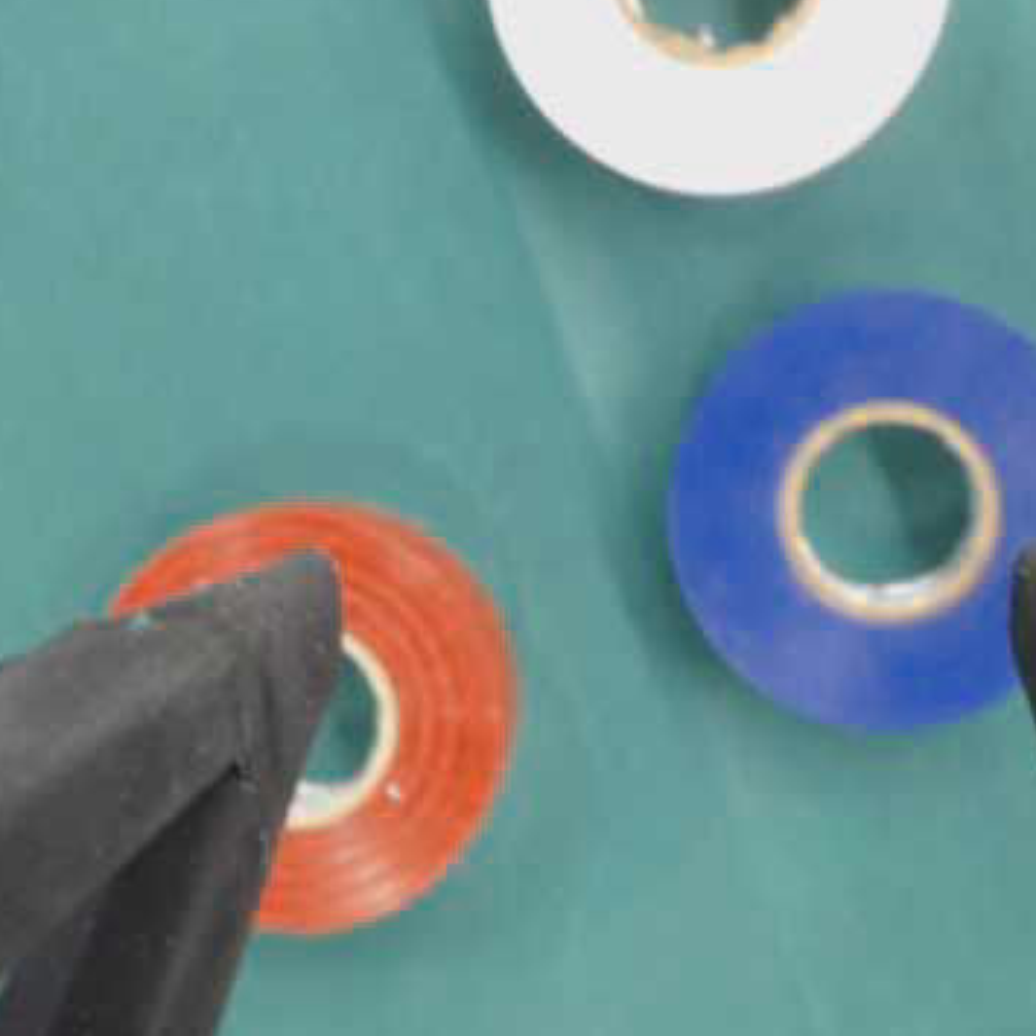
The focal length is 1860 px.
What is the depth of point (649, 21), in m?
0.308
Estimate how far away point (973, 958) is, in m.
0.339
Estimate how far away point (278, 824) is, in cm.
15.3
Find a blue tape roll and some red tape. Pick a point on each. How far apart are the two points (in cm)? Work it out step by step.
Blue tape roll: at (903, 655), depth ≈ 31.4 cm
Red tape: at (418, 608), depth ≈ 31.6 cm
Gap in the image plane ≈ 8.3 cm
Depth gap = 31.6 - 31.4 = 0.2 cm
Straight-line distance = sqrt(gap in the image plane^2 + depth gap^2) = sqrt(8.3^2 + 0.2^2) = 8.3 cm
